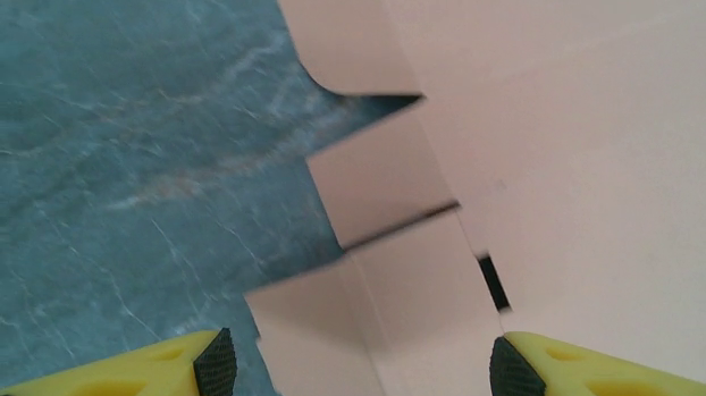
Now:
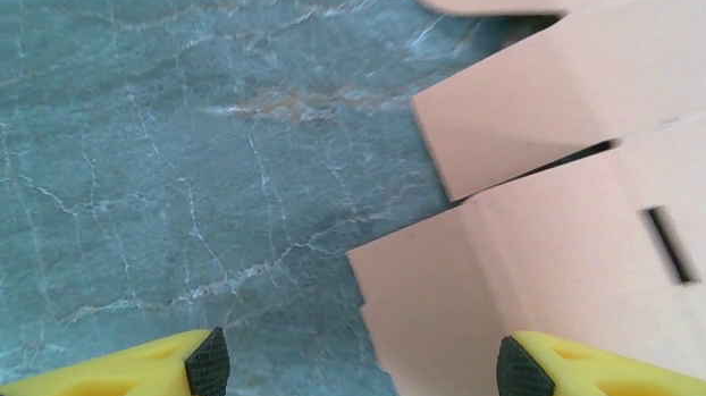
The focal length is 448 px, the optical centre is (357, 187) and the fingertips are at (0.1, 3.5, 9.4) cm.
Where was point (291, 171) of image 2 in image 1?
[194, 239]
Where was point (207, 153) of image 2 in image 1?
[120, 243]
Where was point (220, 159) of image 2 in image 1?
[133, 245]
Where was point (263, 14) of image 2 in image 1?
[140, 113]
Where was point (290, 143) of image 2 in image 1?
[188, 216]
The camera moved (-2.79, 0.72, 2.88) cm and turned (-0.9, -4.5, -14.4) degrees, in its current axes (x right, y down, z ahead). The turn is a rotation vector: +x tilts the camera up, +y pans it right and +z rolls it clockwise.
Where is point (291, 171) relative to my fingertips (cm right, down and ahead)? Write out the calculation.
Match in image 1: (194, 239)
Lens distortion: small
Corrected for the turn = (194, 239) rotated by (0.9, 4.5, 14.4) degrees = (226, 194)
Parallax in x = 226 - 291 = -65 px
Pixels from centre = 226 - 357 = -131 px
Depth = (focal length * move right - pixels from centre * move ahead) / parallax = (448 * (-2.79) - (-131) * 2.88) / (-65) = (-1249.92 - (-377.28)) / (-65) = -872.64 / (-65) = 13.4 cm
Right of the camera = (x - centre x) * depth / focal length = (291 - 357) * 13.4 / 448 = -2.0 cm
Down from the camera = (y - centre y) * depth / focal length = (171 - 187) * 13.4 / 448 = -0.5 cm
From the fingertips = (right, down, depth) - fingertips = (-2.0, -0.5, 13.4) - (0.1, 3.5, 9.4) = (-2.1, -4.0, 4.0) cm
Would closing now pinch that exact spot? no
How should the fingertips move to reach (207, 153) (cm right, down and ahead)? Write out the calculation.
Match in image 1: (120, 243)
Lens distortion: small
Corrected for the turn = (120, 243) rotated by (0.9, 4.5, 14.4) degrees = (158, 180)
Parallax in x = 158 - 207 = -49 px
Pixels from centre = 158 - 357 = -199 px
Depth = (focal length * move right - pixels from centre * move ahead) / parallax = (448 * (-2.79) - (-199) * 2.88) / (-49) = (-1249.92 - (-573.12)) / (-49) = -676.8 / (-49) = 13.8 cm
Right of the camera = (x - centre x) * depth / focal length = (207 - 357) * 13.8 / 448 = -4.6 cm
Down from the camera = (y - centre y) * depth / focal length = (153 - 187) * 13.8 / 448 = -1.0 cm
From the fingertips = (right, down, depth) - fingertips = (-4.6, -1.0, 13.8) - (0.1, 3.5, 9.4) = (-4.7, -4.5, 4.4) cm
Would closing now pinch that exact spot? no
